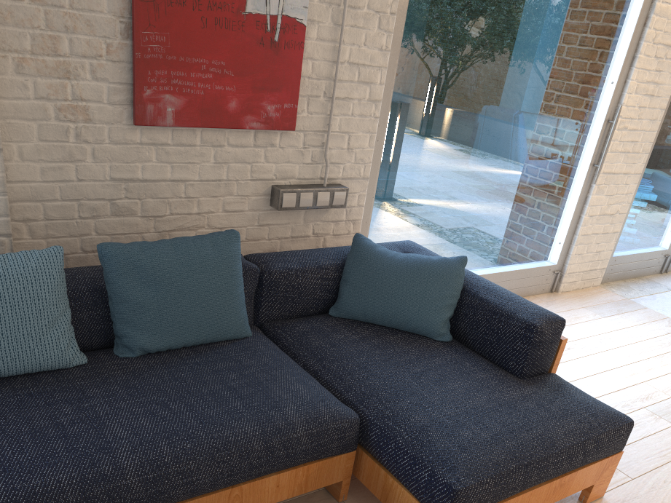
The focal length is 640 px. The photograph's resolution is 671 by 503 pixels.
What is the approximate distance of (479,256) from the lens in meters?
4.35

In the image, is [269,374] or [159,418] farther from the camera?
[269,374]

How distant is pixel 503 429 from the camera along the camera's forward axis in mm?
2162

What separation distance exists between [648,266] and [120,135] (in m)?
4.66

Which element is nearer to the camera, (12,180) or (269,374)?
(269,374)

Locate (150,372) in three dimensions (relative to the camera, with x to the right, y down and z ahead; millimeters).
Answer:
(-644, 415, 2159)

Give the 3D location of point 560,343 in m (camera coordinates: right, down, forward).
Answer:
(0.96, 0.39, 2.69)

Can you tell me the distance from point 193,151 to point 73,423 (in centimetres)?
138

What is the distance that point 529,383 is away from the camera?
253 cm

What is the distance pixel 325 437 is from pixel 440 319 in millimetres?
897

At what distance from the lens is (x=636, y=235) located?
5.42 m

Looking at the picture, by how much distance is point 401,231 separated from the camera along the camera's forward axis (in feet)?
12.6

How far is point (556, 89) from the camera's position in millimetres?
4191

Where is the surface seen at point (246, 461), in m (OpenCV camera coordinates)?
(-0.28, 0.65, 1.89)

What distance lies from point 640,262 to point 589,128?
5.20ft

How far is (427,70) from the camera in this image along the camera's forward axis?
355 cm

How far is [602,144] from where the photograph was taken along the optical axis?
15.0 feet

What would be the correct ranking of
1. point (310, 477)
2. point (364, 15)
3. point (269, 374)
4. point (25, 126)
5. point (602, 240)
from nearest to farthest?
point (310, 477) → point (269, 374) → point (25, 126) → point (364, 15) → point (602, 240)

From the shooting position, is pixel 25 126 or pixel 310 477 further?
pixel 25 126

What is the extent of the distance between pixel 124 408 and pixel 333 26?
1.94 m

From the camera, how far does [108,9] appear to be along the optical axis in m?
2.48

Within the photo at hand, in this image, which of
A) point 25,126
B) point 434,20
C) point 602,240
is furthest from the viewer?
point 602,240

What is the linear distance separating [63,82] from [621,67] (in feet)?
11.3
